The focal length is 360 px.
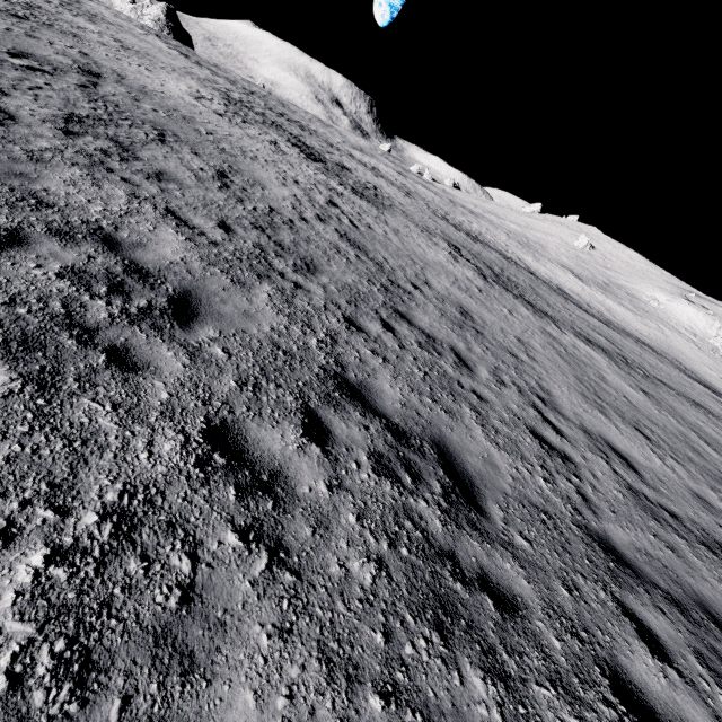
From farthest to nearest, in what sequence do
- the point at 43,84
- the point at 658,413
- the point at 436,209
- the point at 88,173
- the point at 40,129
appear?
the point at 436,209
the point at 658,413
the point at 43,84
the point at 40,129
the point at 88,173

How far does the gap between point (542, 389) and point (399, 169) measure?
75.9 m

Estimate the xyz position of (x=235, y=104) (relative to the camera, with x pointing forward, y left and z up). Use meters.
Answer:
(29.50, 10.28, 20.97)

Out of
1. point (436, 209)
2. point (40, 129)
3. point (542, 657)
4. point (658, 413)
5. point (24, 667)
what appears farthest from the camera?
point (436, 209)

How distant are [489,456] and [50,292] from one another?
578cm

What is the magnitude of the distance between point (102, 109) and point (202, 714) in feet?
47.0

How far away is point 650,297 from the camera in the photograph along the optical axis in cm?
5022

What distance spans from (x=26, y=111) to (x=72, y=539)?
10.2 metres

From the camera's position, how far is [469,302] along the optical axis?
1300 cm

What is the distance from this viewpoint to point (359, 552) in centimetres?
294

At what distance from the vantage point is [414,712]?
220cm

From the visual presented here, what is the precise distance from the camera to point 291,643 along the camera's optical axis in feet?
7.17

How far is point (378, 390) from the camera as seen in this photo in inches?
212

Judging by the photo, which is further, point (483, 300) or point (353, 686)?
point (483, 300)

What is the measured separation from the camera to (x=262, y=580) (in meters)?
2.40

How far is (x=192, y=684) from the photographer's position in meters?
1.84

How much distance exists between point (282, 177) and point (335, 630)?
633 inches

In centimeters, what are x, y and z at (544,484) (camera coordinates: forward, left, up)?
(548, -278, -187)

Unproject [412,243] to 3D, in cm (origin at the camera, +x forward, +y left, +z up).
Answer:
(1714, -244, 560)

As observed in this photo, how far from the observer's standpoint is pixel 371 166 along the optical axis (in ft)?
157

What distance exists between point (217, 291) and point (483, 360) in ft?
20.6

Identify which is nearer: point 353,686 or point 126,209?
point 353,686

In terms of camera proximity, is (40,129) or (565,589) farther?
(40,129)
